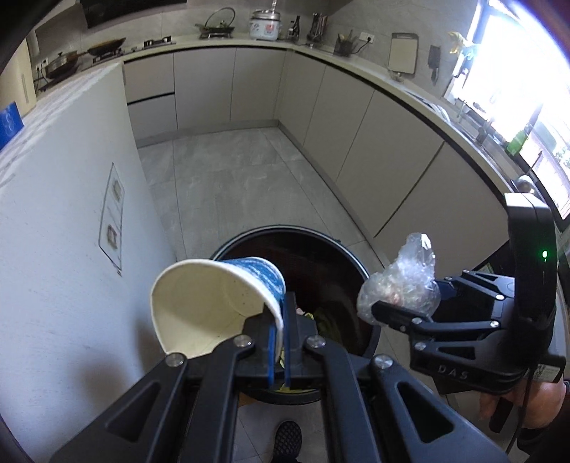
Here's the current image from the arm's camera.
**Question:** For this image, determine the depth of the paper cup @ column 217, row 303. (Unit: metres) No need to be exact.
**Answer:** 0.14

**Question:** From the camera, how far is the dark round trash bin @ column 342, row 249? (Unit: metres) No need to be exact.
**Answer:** 0.30

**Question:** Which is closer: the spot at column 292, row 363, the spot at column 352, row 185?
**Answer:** spot at column 292, row 363

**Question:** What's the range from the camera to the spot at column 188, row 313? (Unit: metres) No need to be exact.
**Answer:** 0.12

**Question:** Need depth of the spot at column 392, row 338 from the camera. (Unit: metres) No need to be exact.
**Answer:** 0.89

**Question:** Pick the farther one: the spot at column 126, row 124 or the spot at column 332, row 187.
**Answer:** spot at column 332, row 187

